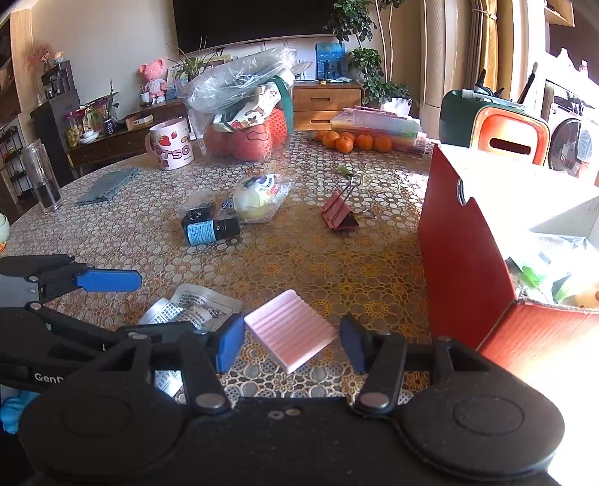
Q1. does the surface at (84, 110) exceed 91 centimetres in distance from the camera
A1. yes

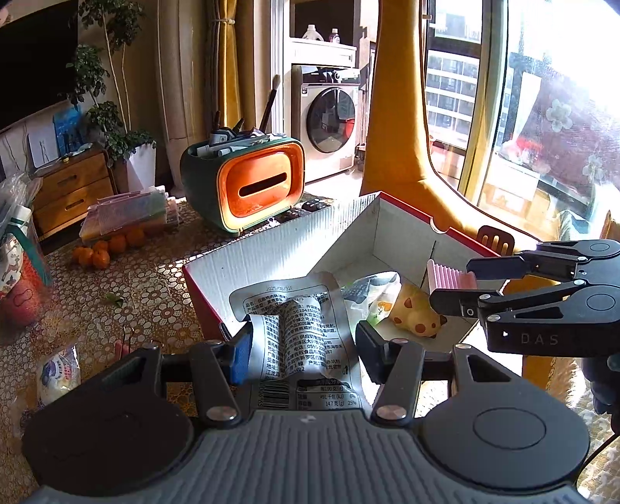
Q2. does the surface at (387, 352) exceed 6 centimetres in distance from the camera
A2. yes

